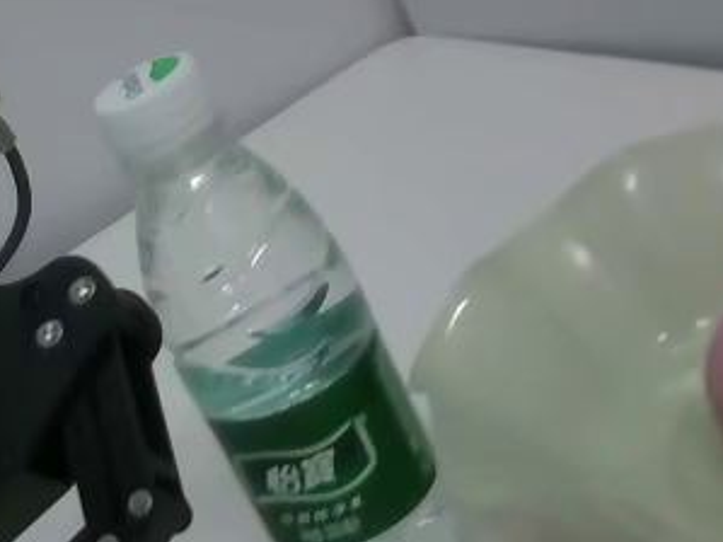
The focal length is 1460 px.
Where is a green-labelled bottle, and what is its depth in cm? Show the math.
Location: (286, 388)
Opposite edges: (180, 376), (362, 285)
Size in pixels = √((362 - 180)² + (376 - 285)²) = 203 px
Real size ≈ 5.9 cm
Depth = focal length · real size / size in pixels = 1460 · 5.9 / 203 = 42.4 cm
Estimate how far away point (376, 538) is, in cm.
44.0
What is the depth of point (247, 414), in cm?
42.1
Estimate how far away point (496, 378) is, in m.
0.463
